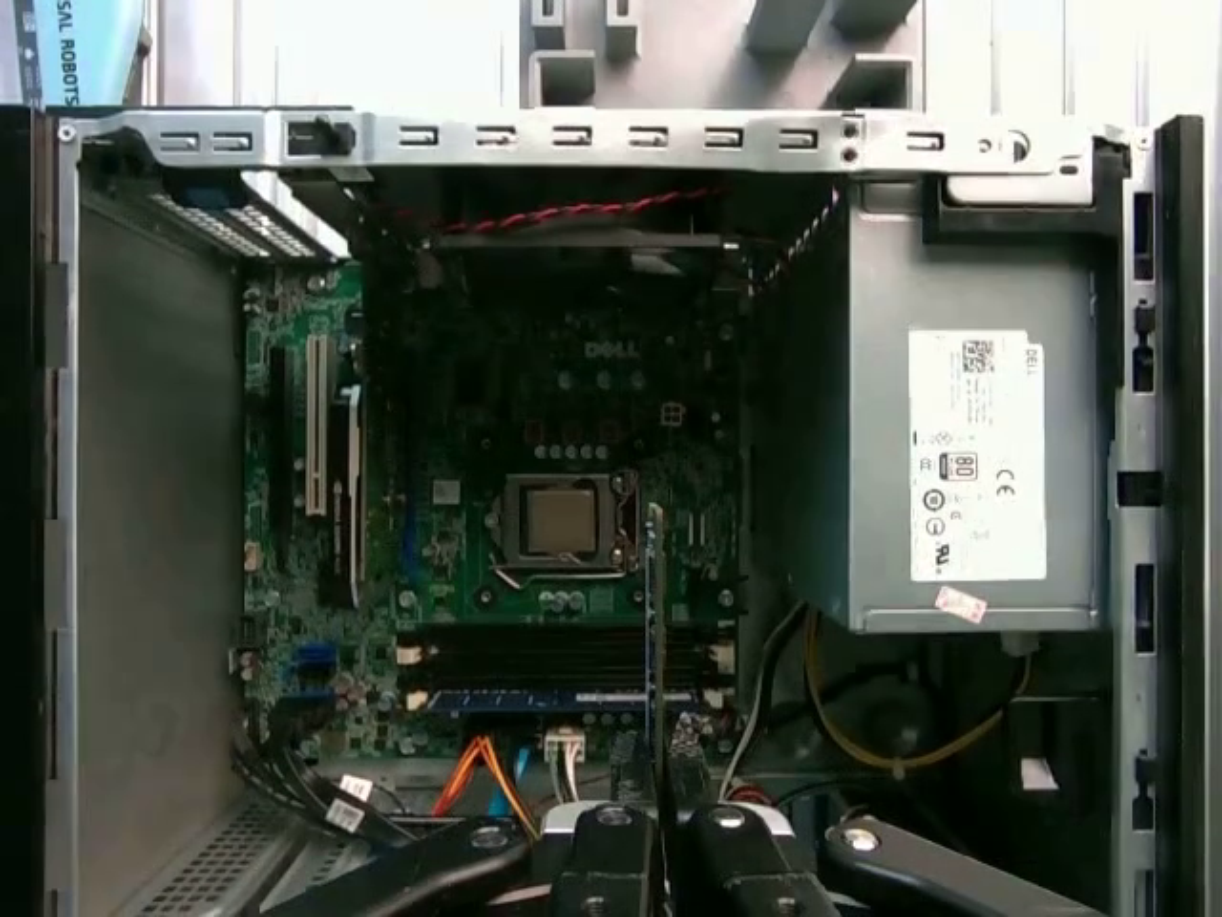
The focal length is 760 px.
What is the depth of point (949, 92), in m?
0.391
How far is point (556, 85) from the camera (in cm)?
35.8
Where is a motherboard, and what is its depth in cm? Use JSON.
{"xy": [472, 428], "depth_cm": 37.4}
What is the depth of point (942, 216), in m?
0.224
